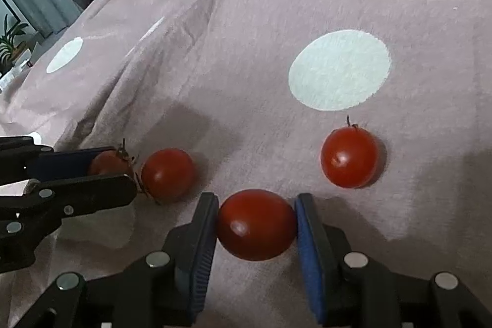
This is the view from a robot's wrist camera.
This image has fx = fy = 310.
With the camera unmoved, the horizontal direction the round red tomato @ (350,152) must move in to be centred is left.
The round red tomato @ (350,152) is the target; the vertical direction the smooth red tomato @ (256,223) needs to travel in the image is up.
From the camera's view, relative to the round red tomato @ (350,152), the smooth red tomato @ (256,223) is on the left.
